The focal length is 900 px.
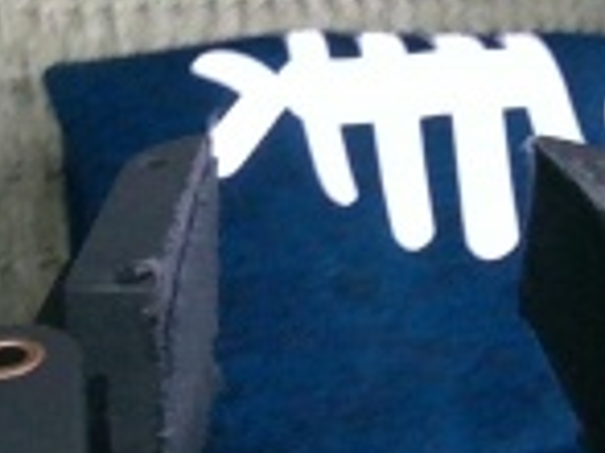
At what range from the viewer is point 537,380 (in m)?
0.200

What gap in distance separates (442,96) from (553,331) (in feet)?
0.409

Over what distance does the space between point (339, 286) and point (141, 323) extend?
0.371ft

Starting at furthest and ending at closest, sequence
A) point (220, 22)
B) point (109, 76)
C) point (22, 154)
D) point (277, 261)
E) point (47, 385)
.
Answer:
point (220, 22)
point (22, 154)
point (109, 76)
point (277, 261)
point (47, 385)

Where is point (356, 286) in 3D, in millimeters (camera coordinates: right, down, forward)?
(11, 12, 188)

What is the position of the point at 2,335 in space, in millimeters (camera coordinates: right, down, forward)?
(-24, 9, 72)

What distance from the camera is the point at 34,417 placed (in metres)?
0.064

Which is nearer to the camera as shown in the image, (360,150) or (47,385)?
(47,385)

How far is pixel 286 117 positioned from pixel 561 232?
0.115 meters

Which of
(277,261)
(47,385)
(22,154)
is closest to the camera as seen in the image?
(47,385)

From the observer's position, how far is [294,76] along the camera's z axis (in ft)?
0.687

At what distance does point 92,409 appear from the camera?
7.2 cm

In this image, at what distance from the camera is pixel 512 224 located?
21.1cm

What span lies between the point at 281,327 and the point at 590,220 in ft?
0.305

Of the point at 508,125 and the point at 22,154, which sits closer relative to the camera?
the point at 508,125

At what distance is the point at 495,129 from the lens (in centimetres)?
21.5

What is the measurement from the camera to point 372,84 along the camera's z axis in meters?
0.213

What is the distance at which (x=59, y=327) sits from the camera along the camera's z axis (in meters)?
0.077

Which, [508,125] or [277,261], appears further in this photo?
[508,125]

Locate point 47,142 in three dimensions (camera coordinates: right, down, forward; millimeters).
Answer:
(-69, -23, 241)

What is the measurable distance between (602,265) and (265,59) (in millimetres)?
136

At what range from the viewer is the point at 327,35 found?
22.0 centimetres

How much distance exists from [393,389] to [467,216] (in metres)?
0.050
